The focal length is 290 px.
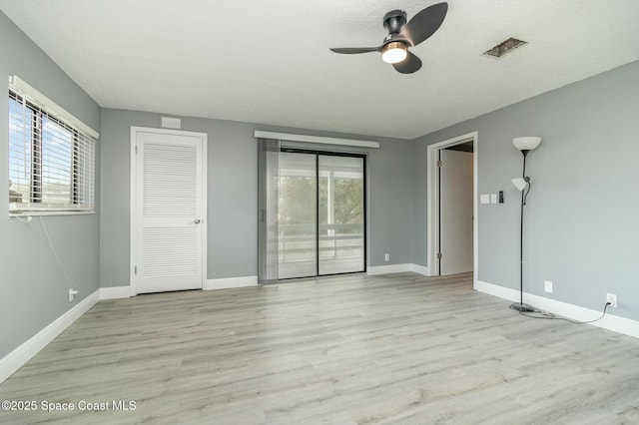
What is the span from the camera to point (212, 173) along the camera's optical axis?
417 centimetres

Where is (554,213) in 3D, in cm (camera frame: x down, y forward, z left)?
(2, 318, -259)

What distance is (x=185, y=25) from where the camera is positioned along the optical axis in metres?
2.08

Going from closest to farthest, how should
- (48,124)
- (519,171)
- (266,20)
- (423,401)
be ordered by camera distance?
(423,401) < (266,20) < (48,124) < (519,171)

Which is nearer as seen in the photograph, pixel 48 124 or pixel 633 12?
pixel 633 12

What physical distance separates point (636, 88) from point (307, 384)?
146 inches

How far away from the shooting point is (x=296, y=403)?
5.57 feet

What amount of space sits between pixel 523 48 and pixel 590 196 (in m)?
1.65

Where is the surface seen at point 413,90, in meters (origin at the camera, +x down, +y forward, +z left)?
(-1.35, 3.19, -1.04)

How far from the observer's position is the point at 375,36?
221 cm

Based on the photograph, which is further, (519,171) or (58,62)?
(519,171)

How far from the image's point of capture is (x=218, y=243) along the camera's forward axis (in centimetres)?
420

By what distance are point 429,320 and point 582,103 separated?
2.70 meters

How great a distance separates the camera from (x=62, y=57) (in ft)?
8.19

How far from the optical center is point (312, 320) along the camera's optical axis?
9.80ft

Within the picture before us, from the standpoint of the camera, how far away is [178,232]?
4031 millimetres

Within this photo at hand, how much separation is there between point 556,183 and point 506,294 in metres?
1.49

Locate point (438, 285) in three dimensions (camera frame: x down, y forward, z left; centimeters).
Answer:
(110, 434, -179)

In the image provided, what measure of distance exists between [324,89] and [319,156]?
1734mm

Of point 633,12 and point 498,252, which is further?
point 498,252

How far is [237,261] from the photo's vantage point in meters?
4.29

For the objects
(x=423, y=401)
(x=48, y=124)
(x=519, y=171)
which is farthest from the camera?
(x=519, y=171)

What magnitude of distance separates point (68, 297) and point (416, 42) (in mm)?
3774
